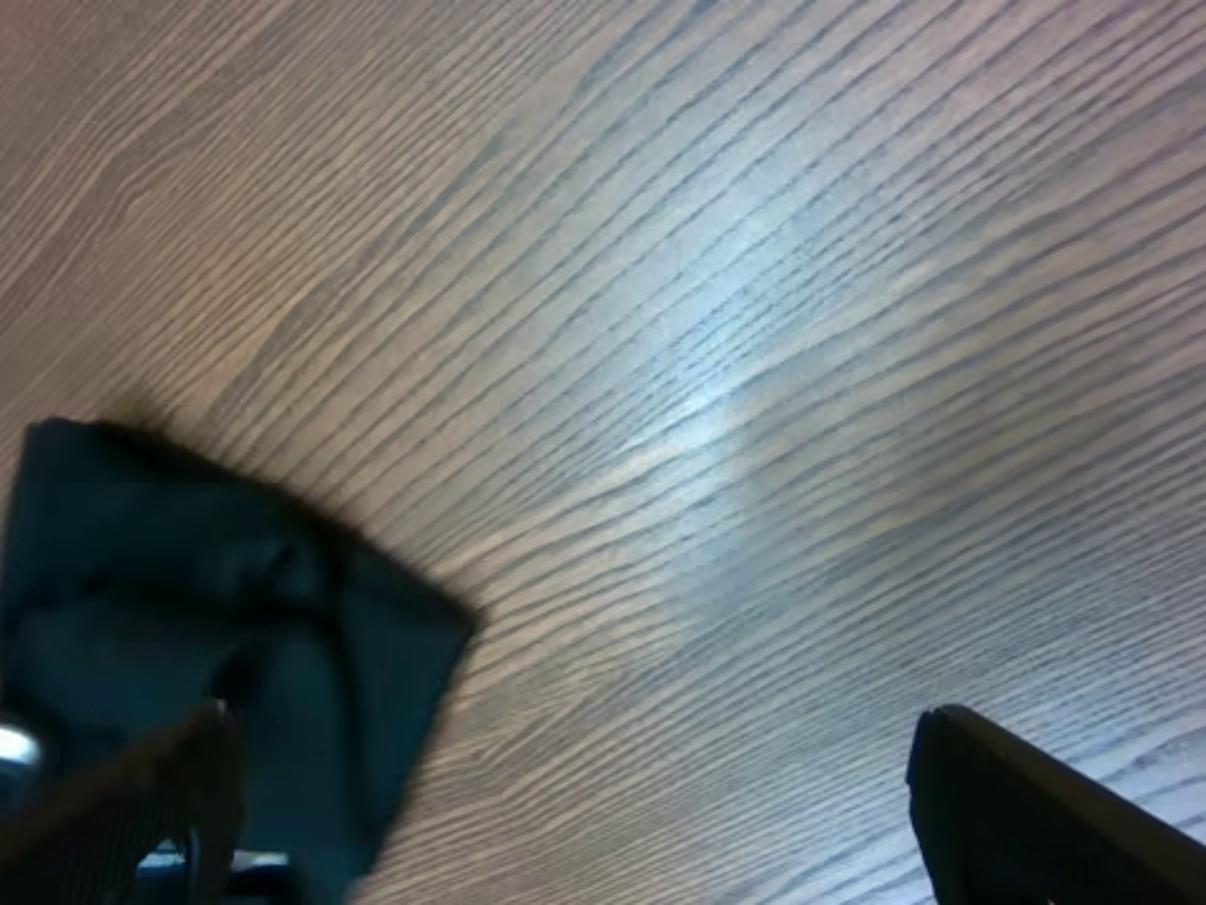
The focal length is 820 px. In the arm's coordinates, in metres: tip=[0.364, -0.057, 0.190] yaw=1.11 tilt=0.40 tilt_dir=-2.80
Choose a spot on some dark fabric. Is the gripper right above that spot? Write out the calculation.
Dark fabric: pixel (189, 592)
Spot straight below the gripper: (743, 465)
Offset right in the image ≈ -0.228 m
Offset up in the image ≈ -0.065 m
Image right, in the arm's axes = (cos(yaw), sin(yaw)) = (cos(1.11), sin(1.11)) = (0.445, 0.896)
Image up, in the arm's axes = (-sin(yaw), cos(yaw)) = (-0.896, 0.445)
Move = offset right * image right + offset up * image up = -0.228 * (0.445, 0.896) + (-0.065) * (-0.896, 0.445) = (-0.043, -0.233) m
Target = tip + move = (0.364, -0.057) + (-0.043, -0.233) = (0.321, -0.290) m
Distance to move = sqrt((-0.043)^2 + (-0.233)^2) = 0.237 m
Lined up (within 0.02 m)? 0.237 >= 0.02, so no
